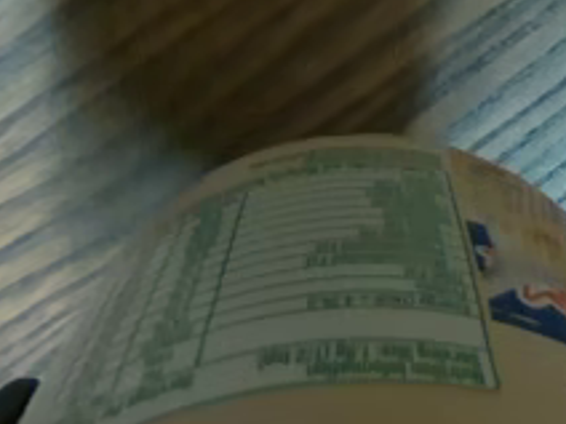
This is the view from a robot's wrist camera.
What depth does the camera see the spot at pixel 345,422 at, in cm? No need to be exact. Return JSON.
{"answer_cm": 6}
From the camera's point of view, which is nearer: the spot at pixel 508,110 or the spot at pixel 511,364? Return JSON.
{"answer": "spot at pixel 511,364"}
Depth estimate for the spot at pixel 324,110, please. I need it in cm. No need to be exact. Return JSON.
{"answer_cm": 14}
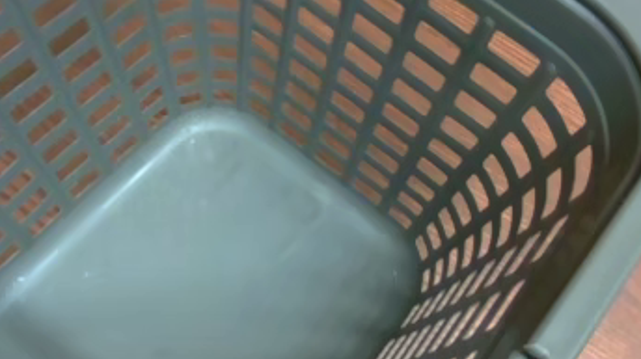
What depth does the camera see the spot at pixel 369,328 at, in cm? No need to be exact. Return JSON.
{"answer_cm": 43}
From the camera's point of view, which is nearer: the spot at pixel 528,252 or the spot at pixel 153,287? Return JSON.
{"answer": "spot at pixel 528,252"}
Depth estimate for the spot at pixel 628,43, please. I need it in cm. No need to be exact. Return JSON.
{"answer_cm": 23}
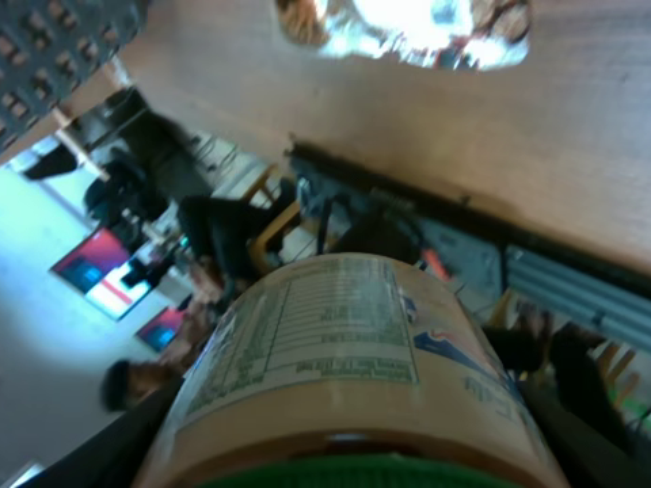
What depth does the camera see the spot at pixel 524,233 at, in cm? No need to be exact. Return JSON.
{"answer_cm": 30}
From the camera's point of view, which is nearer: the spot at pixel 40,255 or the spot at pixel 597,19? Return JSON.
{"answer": "spot at pixel 597,19"}
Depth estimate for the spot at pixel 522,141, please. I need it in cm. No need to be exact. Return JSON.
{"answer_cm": 25}
